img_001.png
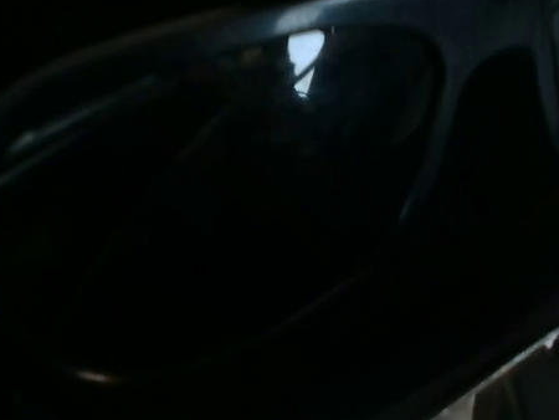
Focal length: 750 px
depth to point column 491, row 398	107 millimeters.
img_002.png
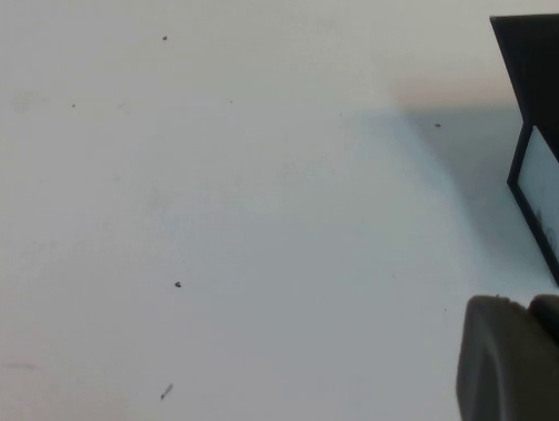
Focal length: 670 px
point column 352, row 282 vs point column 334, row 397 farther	Point column 352, row 282.
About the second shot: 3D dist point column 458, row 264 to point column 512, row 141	96 millimeters.
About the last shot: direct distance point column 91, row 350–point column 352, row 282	108 millimeters.
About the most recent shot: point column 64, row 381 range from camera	247 millimeters.
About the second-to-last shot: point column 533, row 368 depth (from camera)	100 millimeters.
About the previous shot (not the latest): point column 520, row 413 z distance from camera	90 millimeters.
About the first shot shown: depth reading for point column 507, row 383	100 millimeters.
